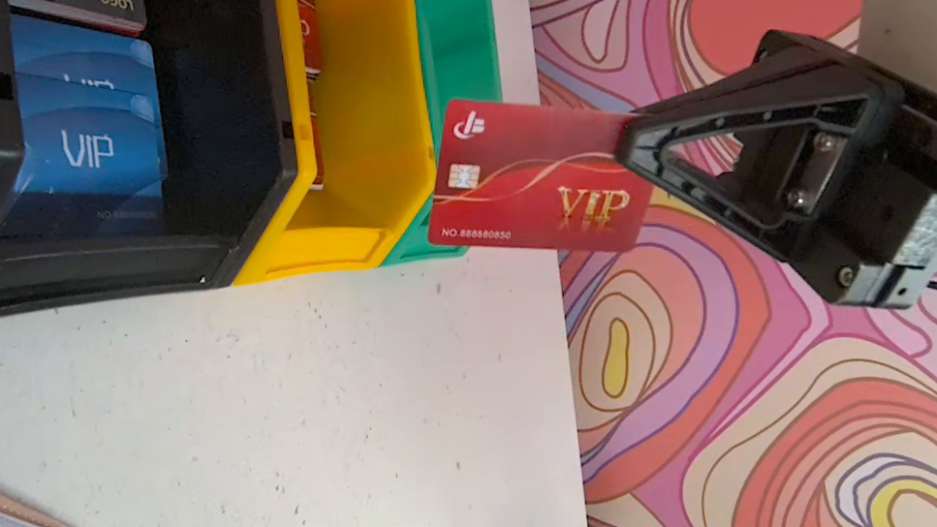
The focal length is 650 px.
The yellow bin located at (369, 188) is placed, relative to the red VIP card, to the left in this shot.
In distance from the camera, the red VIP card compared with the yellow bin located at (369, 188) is closer.
